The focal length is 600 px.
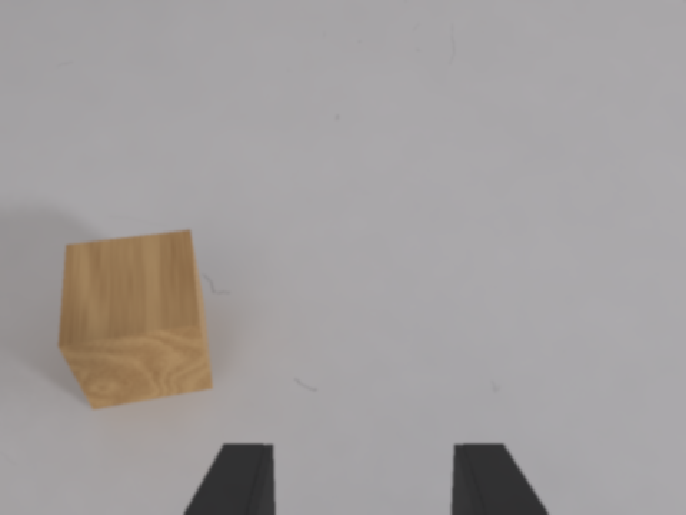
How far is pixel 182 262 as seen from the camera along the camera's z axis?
16.2 cm

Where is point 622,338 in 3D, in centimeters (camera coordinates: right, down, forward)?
(9.3, 2.7, 19.6)

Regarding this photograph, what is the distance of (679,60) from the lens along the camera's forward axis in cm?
31.6

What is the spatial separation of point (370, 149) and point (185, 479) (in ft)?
0.491

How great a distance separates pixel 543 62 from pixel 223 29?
0.165 meters

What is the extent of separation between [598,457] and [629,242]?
0.092 m

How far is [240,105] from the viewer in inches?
10.44

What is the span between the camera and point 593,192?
242 millimetres

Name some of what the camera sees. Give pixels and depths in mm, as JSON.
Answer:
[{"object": "block", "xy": [135, 319], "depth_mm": 150}]

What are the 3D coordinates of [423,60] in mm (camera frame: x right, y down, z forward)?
(41, -99, 299)

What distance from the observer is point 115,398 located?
6.56 inches

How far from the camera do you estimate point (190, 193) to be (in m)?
0.227

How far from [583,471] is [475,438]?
31 mm

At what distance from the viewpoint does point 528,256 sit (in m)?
0.217

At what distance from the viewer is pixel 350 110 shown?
268 millimetres
